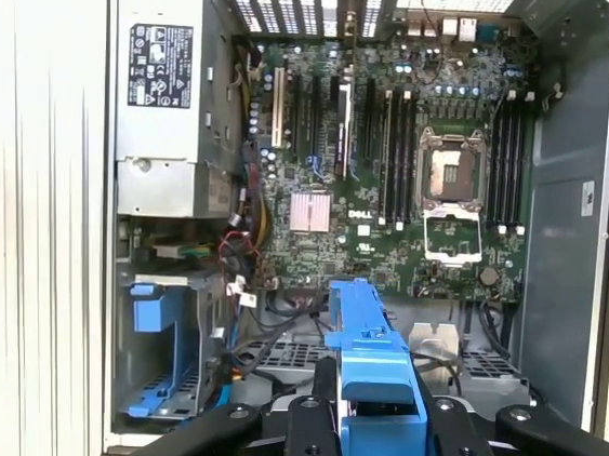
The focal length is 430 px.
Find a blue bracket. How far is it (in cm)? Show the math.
Position in the image: (382, 445)
Edge pixels: (341, 389), (416, 377)
Size in the image = √((416 − 341)² + (389 − 377)²) = 76 px
Actual size ≈ 2.0 cm
Depth = focal length × actual size / size in the image = 430 × 2.0 / 76 = 11.3 cm
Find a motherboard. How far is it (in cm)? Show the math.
Position in the image: (394, 147)
Edge pixels: (386, 295), (393, 41)
Size in the image = √((393 − 386)² + (295 − 41)²) = 254 px
Actual size ≈ 29.1 cm
Depth = focal length × actual size / size in the image = 430 × 29.1 / 254 = 49.3 cm
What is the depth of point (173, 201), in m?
0.35
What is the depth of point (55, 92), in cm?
50.9
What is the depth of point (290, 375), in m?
0.43
